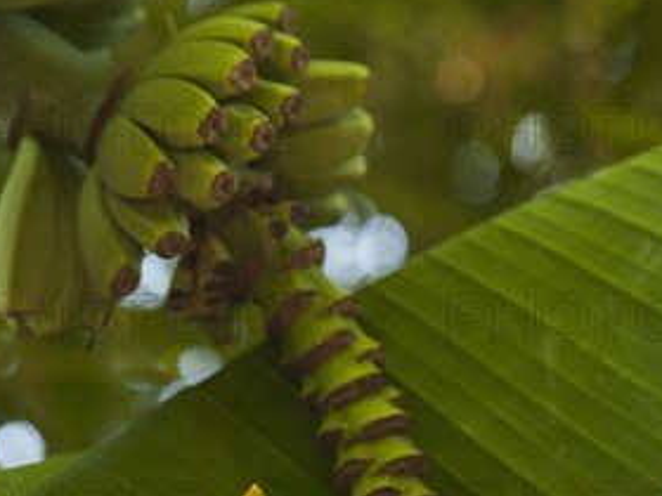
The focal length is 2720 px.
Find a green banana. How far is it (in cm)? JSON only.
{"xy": [39, 244], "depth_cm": 118.0}
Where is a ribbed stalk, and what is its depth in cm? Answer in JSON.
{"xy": [353, 412], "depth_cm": 111.4}
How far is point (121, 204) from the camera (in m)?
1.129
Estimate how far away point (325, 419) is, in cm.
112.0
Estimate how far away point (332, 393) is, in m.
1.117
